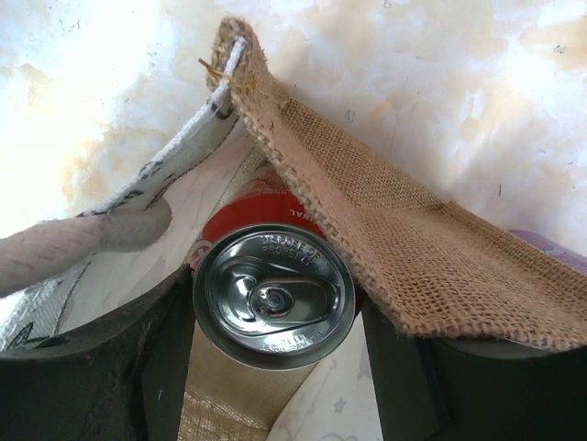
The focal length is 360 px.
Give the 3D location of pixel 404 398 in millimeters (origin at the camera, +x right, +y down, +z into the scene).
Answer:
(31, 48, 98)

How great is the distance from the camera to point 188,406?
0.250 meters

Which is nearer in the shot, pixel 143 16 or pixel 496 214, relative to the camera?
pixel 143 16

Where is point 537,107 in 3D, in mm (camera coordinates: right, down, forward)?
(143, -67, 208)

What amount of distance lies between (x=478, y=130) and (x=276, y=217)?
16.1 centimetres

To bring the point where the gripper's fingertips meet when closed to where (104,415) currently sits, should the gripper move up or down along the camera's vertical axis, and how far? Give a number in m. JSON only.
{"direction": "down", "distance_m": 0.018}

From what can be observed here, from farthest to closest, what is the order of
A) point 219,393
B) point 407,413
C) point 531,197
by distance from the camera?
point 219,393 > point 531,197 > point 407,413

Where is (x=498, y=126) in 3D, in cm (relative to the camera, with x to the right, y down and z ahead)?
(12.1, -5.7, 21.1)

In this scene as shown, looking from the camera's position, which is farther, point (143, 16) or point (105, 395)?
point (143, 16)

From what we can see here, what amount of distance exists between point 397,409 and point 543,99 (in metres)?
0.198

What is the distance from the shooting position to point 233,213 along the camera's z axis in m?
0.116

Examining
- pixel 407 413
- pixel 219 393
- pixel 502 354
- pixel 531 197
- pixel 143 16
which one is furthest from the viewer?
pixel 219 393

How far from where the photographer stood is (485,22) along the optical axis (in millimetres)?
196

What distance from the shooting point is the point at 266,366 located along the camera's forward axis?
0.122 metres

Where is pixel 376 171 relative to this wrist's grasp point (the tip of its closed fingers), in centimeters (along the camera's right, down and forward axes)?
(5.2, -5.0, 6.0)

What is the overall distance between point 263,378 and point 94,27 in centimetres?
24.1

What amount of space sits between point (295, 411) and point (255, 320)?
0.553 ft

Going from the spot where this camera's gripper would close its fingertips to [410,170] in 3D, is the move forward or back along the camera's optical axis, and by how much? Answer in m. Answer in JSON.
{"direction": "forward", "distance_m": 0.070}

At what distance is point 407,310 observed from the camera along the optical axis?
0.289ft

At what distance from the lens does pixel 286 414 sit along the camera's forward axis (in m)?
0.254

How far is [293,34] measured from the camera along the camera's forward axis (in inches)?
7.84

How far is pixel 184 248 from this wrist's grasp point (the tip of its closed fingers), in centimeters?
11.0

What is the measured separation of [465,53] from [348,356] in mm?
204

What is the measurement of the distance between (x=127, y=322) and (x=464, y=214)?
190 millimetres

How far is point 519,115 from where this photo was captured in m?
0.209

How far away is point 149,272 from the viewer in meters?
0.239

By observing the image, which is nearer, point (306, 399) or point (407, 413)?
point (407, 413)
